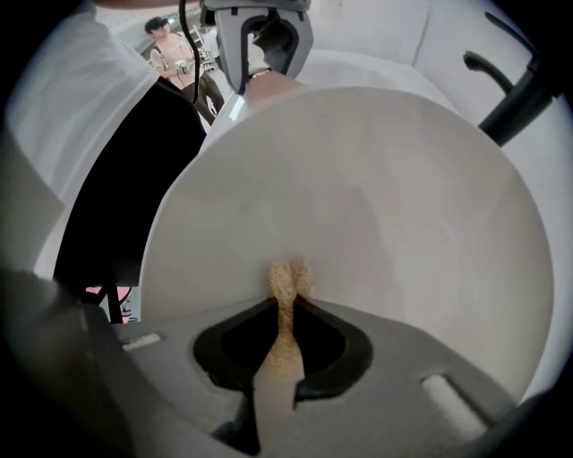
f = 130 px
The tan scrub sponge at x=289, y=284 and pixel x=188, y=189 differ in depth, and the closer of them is pixel x=188, y=189.
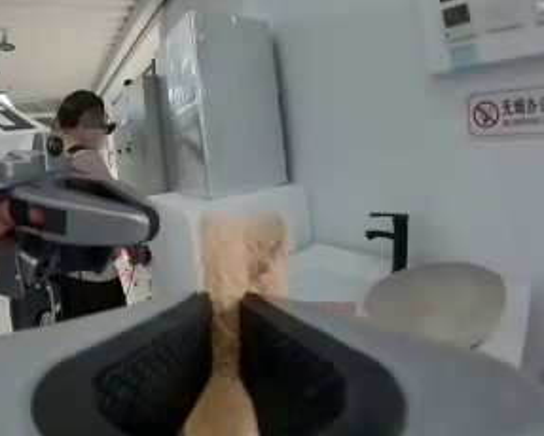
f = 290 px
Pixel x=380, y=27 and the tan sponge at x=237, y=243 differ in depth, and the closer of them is the tan sponge at x=237, y=243.
